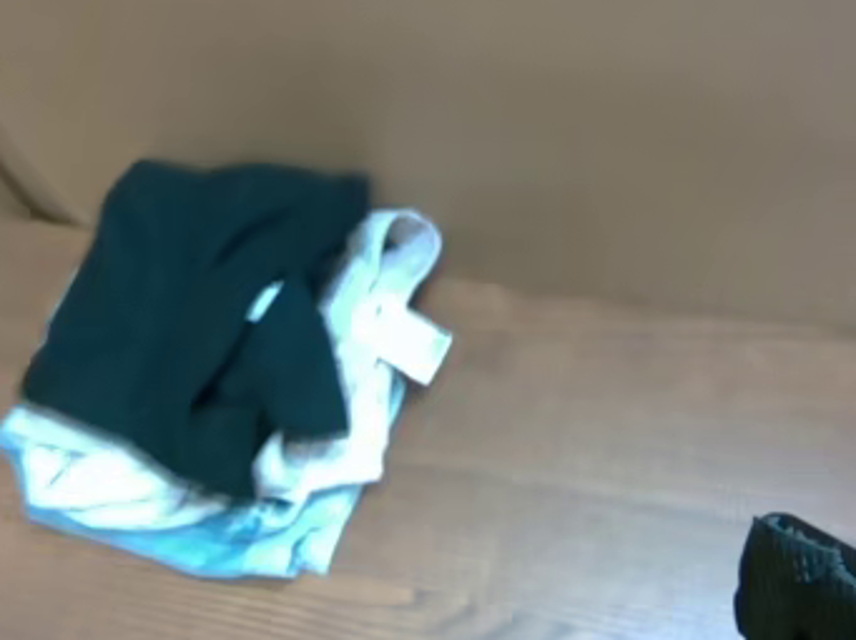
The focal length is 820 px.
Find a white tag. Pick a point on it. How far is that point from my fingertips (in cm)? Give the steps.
Where the fingertips would meet: at (345, 544), depth: about 9.5 cm
White tag: at (410, 342), depth: about 57.1 cm
Ahead = object depth - fingertip depth = 57.1 - 9.5 = 47.6 cm
Right of the fingertips: about 4.0 cm
Down from the fingertips: about 2.7 cm
Total distance = sqrt(ahead^2 + right^2 + down^2) = sqrt(47.6^2 + 4.0^2 + 2.7^2) = 47.8 cm
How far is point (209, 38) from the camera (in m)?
0.51
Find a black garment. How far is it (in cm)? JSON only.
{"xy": [181, 377], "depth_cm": 48.3}
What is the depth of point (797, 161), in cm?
47.4
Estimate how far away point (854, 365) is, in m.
0.60
